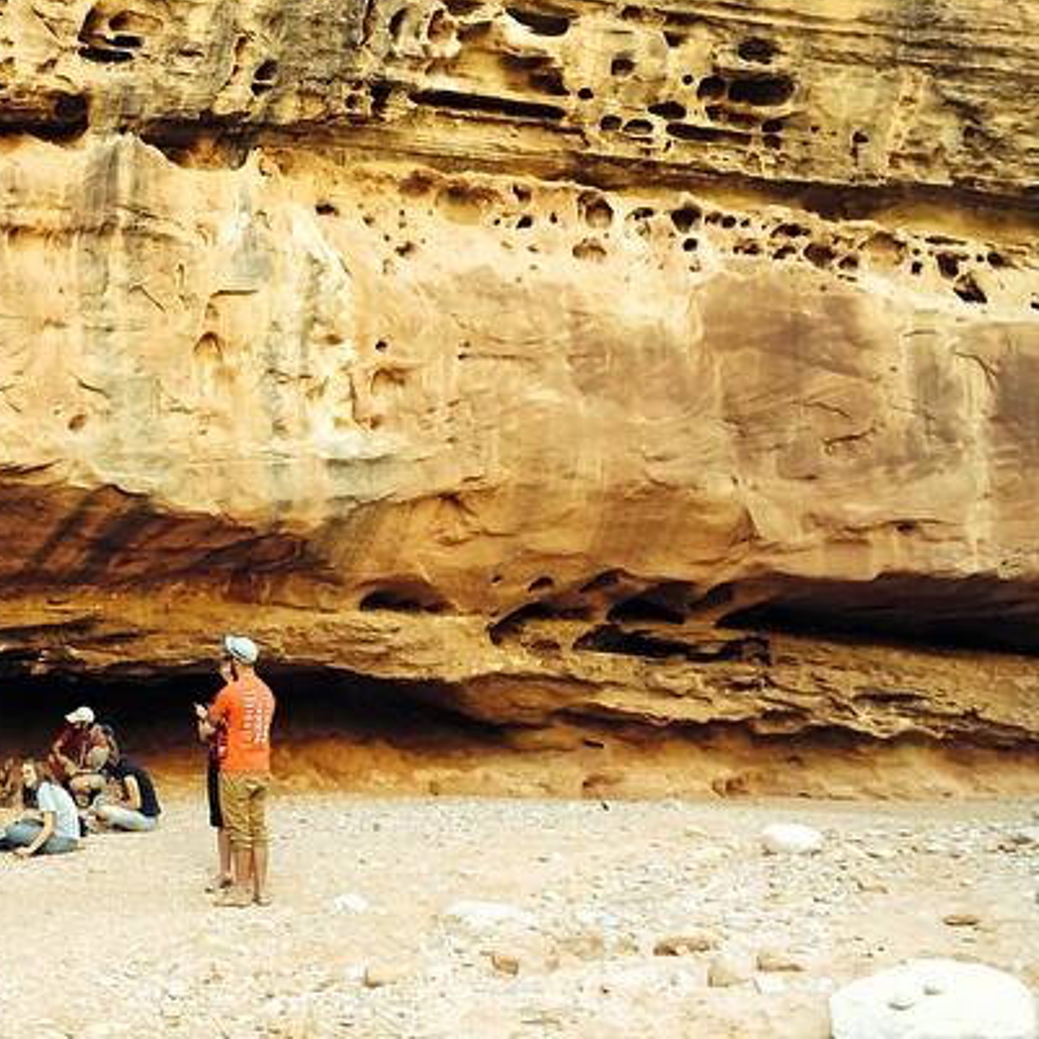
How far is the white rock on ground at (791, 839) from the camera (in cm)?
1439.8
